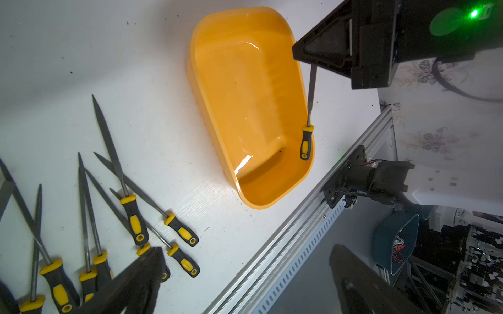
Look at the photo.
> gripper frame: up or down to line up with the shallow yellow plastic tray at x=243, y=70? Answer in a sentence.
The gripper should go up.
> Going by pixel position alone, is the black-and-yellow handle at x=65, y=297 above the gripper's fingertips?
No.
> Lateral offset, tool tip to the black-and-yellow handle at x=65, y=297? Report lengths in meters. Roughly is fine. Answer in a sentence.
I'd say 0.20 metres to the left.
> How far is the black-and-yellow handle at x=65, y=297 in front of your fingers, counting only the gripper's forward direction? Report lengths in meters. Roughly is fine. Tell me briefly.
Close to 0.04 metres.
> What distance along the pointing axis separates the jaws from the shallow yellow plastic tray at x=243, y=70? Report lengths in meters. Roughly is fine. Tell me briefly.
0.26 metres more.
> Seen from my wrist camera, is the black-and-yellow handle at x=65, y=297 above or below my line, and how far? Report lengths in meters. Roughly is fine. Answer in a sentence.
The black-and-yellow handle at x=65, y=297 is 0.13 metres down.
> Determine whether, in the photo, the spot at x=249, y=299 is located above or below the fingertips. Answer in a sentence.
In the photo, the spot at x=249, y=299 is below the fingertips.
